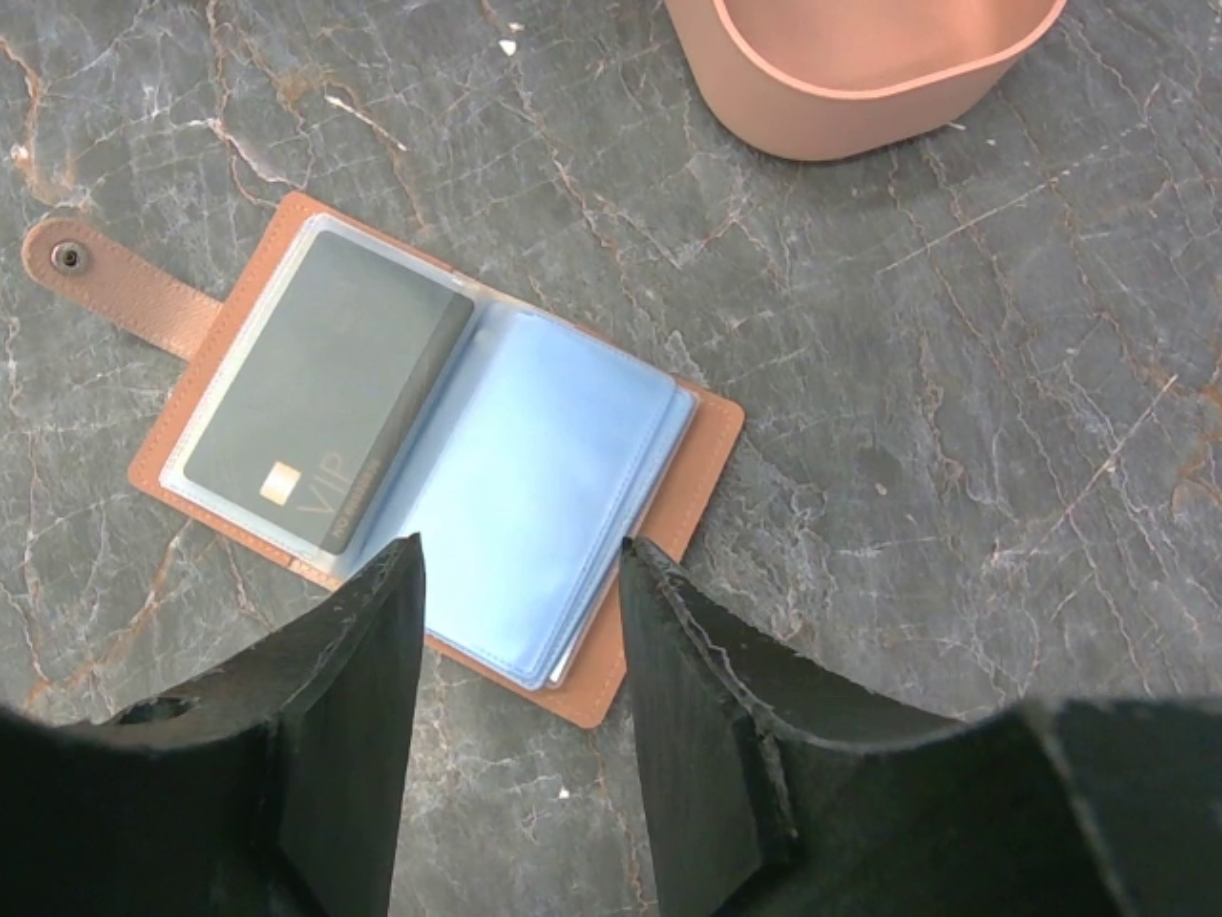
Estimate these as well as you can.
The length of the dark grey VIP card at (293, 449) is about 84 millimeters.
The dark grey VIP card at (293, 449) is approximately 54 millimeters in width.
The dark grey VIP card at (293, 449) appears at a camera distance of 240 millimeters.
